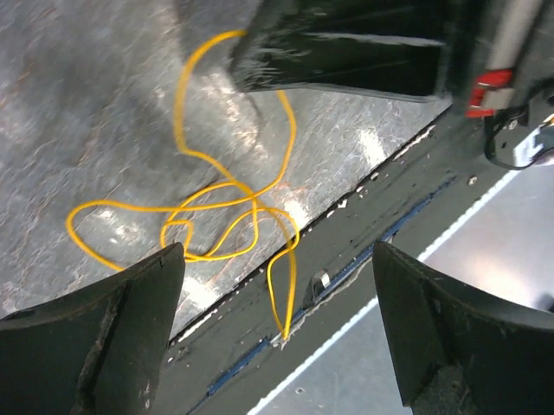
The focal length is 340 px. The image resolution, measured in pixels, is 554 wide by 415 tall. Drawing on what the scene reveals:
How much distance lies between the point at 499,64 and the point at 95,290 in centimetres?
12.5

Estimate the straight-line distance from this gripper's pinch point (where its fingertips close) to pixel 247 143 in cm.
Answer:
7.0

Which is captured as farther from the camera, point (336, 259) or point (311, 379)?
point (311, 379)

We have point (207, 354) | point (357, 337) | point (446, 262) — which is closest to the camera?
point (207, 354)

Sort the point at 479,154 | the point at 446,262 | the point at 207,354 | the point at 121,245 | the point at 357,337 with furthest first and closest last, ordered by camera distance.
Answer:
the point at 446,262 > the point at 357,337 > the point at 479,154 > the point at 207,354 > the point at 121,245

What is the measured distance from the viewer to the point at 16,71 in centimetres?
12.9

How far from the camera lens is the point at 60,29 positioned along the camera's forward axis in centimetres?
13.1

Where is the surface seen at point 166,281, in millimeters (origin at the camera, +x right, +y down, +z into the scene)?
(-43, 27, 126)

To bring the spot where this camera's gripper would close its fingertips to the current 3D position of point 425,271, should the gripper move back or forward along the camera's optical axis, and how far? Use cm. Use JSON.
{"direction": "back", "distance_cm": 3.9}

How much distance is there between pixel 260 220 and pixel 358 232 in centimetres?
8.8

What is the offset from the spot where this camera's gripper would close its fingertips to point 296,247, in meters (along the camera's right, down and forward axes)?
(0.012, 0.008, 0.090)

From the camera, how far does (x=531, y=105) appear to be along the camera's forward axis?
0.947 ft

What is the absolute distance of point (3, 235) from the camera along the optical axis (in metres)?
0.150

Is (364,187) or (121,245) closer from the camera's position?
(121,245)

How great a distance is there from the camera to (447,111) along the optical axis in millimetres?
259

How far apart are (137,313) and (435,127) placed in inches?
9.59

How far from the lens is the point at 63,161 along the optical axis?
14.9 centimetres

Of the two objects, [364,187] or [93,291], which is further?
[364,187]

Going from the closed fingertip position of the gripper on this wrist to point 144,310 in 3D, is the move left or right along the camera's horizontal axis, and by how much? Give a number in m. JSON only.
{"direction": "left", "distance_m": 0.041}

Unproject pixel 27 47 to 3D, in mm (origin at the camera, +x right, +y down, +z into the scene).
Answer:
(-97, -61, 128)

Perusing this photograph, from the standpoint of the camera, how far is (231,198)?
0.651ft

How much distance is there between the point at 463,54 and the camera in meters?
0.093

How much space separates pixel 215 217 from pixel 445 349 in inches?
5.60

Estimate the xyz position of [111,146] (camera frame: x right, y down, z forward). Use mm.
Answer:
(-79, -29, 156)

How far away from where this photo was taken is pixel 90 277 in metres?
0.176

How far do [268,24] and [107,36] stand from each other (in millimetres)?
75
